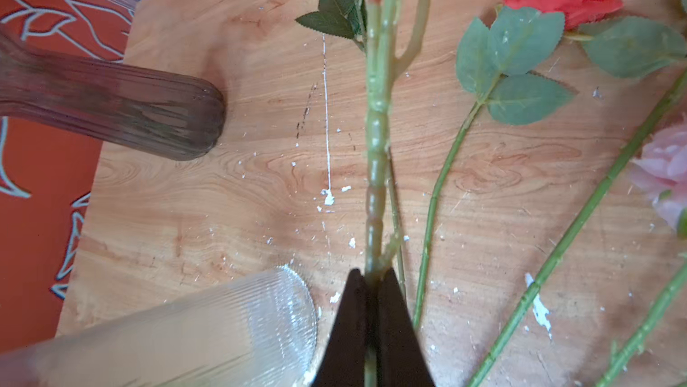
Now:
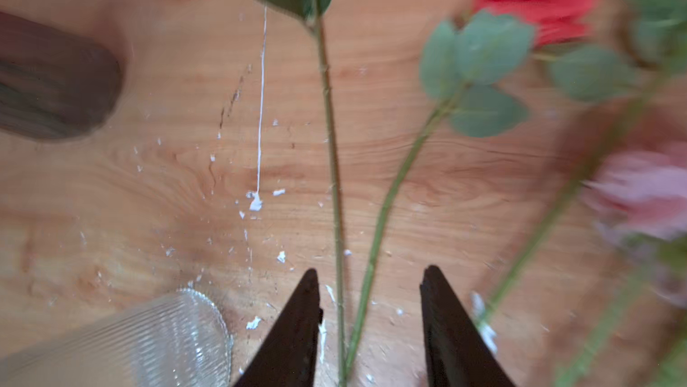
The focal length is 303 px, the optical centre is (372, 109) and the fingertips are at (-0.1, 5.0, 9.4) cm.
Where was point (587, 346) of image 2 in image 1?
[643, 324]
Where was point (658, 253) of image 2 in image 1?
out of view
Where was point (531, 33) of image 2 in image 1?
[562, 17]
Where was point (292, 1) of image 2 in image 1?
[342, 23]
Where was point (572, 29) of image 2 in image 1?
[607, 5]
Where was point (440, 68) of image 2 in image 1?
[474, 64]
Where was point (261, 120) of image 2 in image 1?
[327, 128]
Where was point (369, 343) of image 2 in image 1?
[430, 317]
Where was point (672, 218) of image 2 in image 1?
out of view
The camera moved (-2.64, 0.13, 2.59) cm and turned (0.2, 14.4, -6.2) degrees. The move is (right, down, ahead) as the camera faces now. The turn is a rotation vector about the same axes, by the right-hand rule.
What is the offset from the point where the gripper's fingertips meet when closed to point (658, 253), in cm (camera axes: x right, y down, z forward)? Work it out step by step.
Same point in image 1: out of view, so can't triangulate
Depth by eye ≈ 15.4 cm
Right of the camera ≈ 14.6 cm
Down from the camera ≈ 6.9 cm
Offset = (right, down, depth) − fingertips = (14.6, 6.9, 15.4) − (-0.1, 5.0, 9.4) = (14.7, 1.9, 6.0) cm
Between the fingers? no
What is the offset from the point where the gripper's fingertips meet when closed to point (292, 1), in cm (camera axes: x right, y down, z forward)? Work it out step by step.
Same point in image 1: (342, 23)
Lens distortion: small
With the camera's turn undone = (342, 23) rotated by (-0.2, -14.4, 6.2) degrees = (272, 12)
Parallax in x = 272 − 292 = -20 px
Pixels from centre = 272 − 372 = -100 px
Depth = (focal length × move right − pixels from centre × move ahead) ÷ parallax = (303 × (-2.64) − (-100) × 2.59) ÷ (-20) = (-799.92 − (-259)) ÷ (-20) = -540.92 ÷ (-20) = 27.0 cm
Right of the camera ≈ -7.2 cm
Down from the camera ≈ -9.0 cm
Offset = (right, down, depth) − fingertips = (-7.2, -9.0, 27.0) − (-0.1, 5.0, 9.4) = (-7.1, -14.0, 17.6) cm
Between the fingers? no
